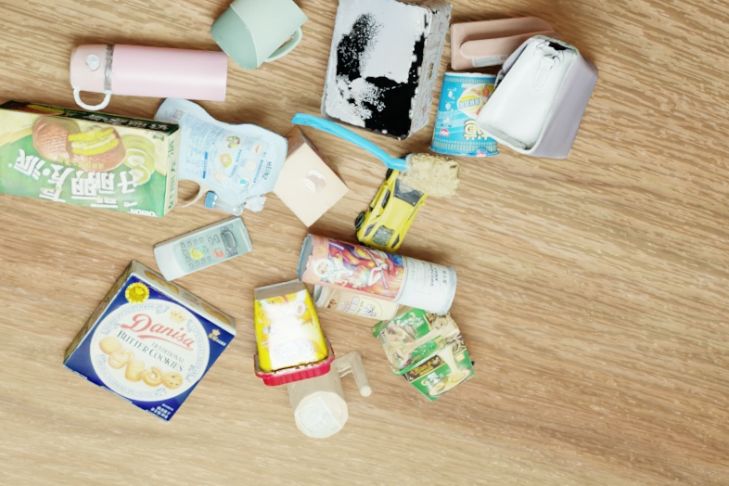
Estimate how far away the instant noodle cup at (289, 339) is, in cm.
122.4
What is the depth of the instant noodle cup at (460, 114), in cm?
116.5
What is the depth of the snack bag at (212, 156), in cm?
111.5
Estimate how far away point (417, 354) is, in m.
1.212
